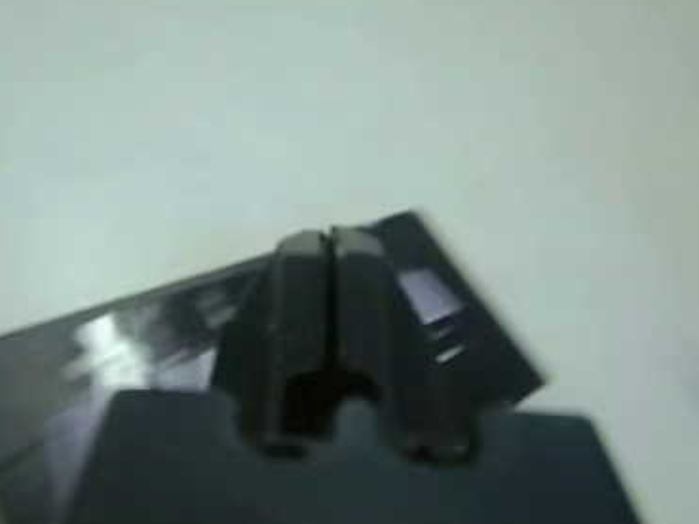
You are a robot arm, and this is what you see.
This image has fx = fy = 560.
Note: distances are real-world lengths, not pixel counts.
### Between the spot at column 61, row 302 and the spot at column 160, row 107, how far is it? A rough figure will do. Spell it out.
Sixty-four millimetres

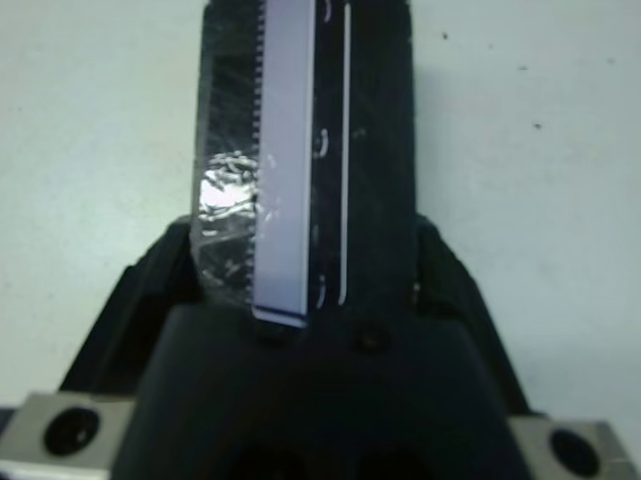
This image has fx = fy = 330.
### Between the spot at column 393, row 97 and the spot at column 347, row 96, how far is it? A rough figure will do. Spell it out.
Twelve millimetres

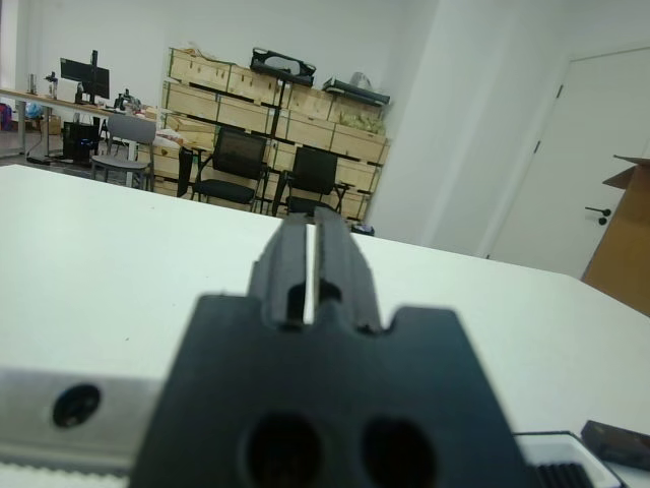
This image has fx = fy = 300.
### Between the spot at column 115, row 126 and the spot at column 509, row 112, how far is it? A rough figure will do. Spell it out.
Three thousand one hundred thirty-four millimetres

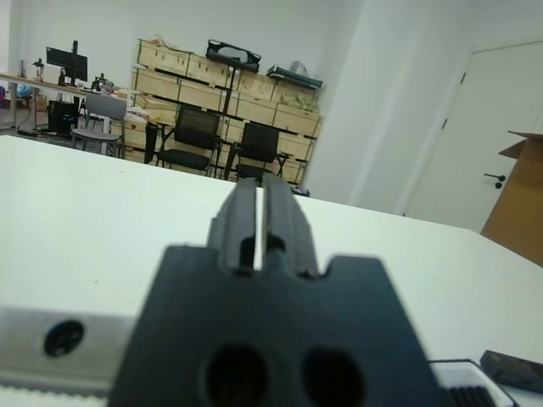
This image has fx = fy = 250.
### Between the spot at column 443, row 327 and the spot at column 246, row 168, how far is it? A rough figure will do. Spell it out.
Two thousand two hundred thirty-six millimetres

